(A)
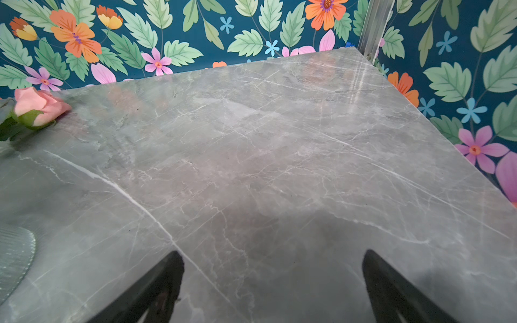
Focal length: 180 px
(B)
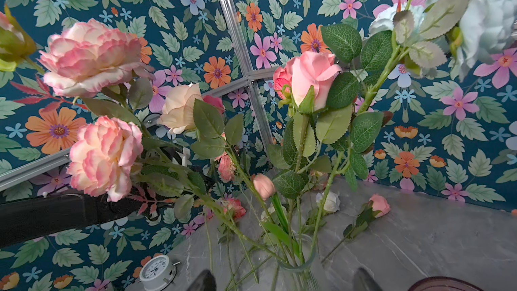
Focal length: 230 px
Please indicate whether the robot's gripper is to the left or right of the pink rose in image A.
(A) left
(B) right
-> B
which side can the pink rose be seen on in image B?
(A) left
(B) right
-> A
